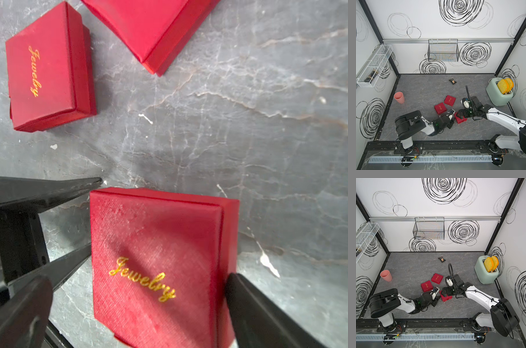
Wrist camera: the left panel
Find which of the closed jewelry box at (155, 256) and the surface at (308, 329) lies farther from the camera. The surface at (308, 329).
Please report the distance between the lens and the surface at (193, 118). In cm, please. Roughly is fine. Around 16 centimeters.
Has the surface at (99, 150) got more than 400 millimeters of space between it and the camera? Nope.
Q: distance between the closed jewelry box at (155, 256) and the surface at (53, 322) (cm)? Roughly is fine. Around 21 centimeters.
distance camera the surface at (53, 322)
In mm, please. Around 210 millimeters.
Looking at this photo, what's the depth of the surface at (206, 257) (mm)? Around 92 millimeters.
